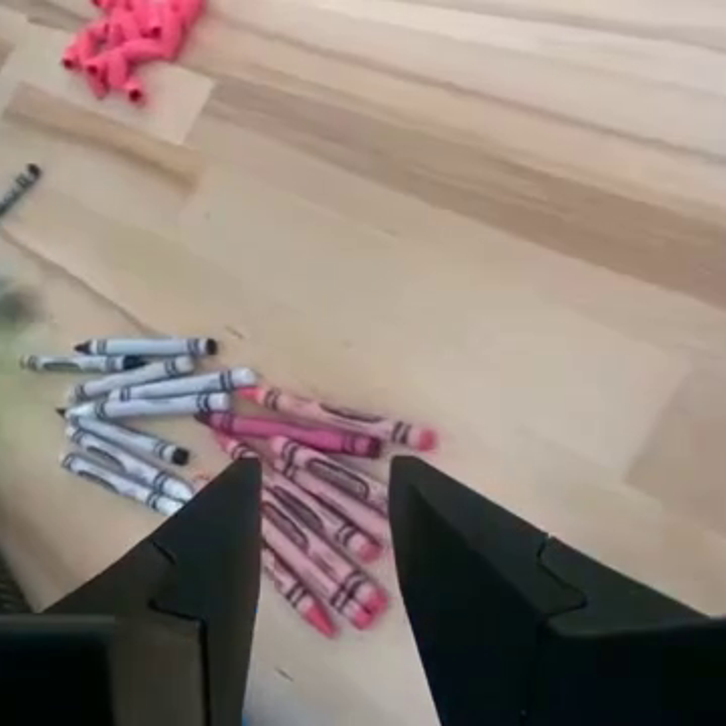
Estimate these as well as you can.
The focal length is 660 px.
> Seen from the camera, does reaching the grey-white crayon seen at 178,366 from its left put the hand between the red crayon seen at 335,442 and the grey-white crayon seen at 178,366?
no
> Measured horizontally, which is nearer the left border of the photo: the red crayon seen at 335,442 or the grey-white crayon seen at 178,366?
the grey-white crayon
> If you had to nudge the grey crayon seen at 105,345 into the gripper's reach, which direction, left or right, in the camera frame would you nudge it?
right
